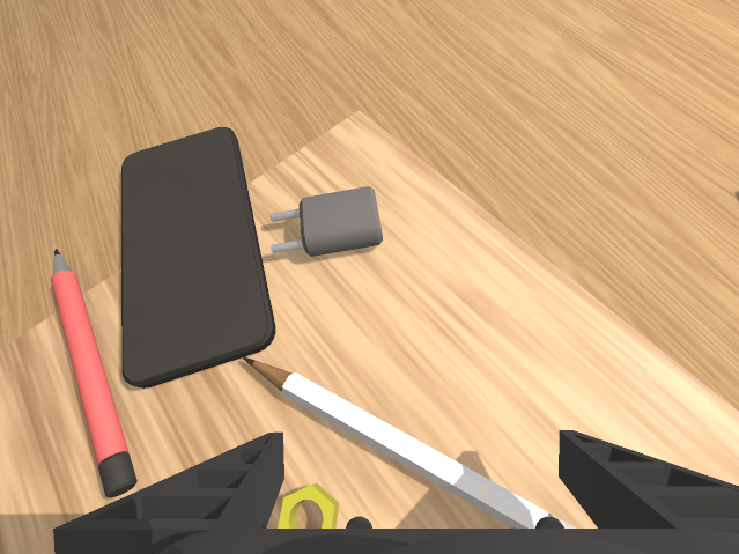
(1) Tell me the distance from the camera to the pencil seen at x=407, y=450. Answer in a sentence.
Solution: The distance between the camera and the pencil seen at x=407, y=450 comes out to 5.6 inches.
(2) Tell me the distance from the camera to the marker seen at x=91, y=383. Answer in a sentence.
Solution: The distance between the camera and the marker seen at x=91, y=383 comes out to 6.5 inches.
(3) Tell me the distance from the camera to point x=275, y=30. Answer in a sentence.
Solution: The distance between the camera and point x=275, y=30 comes out to 11.1 inches.
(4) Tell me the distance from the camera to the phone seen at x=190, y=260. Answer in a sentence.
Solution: The distance between the camera and the phone seen at x=190, y=260 comes out to 7.5 inches.
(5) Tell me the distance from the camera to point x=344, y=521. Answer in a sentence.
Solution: The distance between the camera and point x=344, y=521 comes out to 5.6 inches.
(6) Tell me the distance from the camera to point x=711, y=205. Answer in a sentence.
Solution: The distance between the camera and point x=711, y=205 comes out to 7.3 inches.
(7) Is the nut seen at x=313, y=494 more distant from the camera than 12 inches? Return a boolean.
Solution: false
